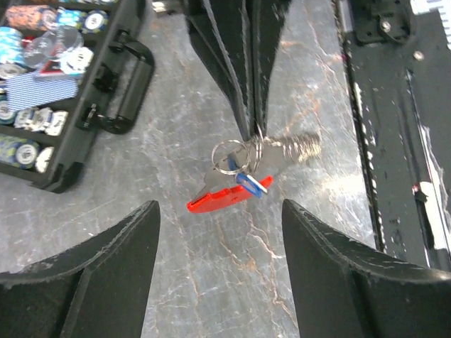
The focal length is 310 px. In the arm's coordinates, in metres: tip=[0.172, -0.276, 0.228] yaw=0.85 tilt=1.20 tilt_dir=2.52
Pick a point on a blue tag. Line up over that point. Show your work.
Blue tag: at (251, 183)
Spot straight below the gripper: (272, 239)
Error right in the image ~ 0.009 m (measured parallel to the ground, though from here the point appears left of the landing spot)
Error up in the image ~ 0.021 m
Image right, in the arm's axes = (cos(yaw), sin(yaw)) = (cos(0.85), sin(0.85)) = (0.660, 0.751)
Image up, in the arm's axes = (-sin(yaw), cos(yaw)) = (-0.751, 0.660)
Move = error right * image right + error up * image up = 0.009 * (0.660, 0.751) + 0.021 * (-0.751, 0.660) = (-0.010, 0.021) m
Goal = tip + move = (0.172, -0.276) + (-0.010, 0.021) = (0.162, -0.255) m
Length of the move = sqrt((-0.010)**2 + 0.021**2) = 0.023 m
Lined up already (within 0.02 m)? 0.023 >= 0.02, so no
